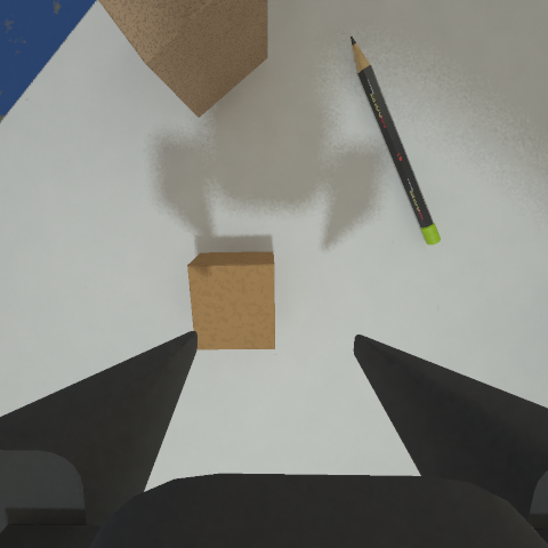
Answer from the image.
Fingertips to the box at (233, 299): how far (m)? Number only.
0.066
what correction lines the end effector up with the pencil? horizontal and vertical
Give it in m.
right by 0.084 / up by 0.107
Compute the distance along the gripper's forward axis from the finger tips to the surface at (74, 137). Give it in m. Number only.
0.094
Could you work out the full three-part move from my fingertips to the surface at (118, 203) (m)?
left by 0.113 / up by 0.069 / forward by 0.098
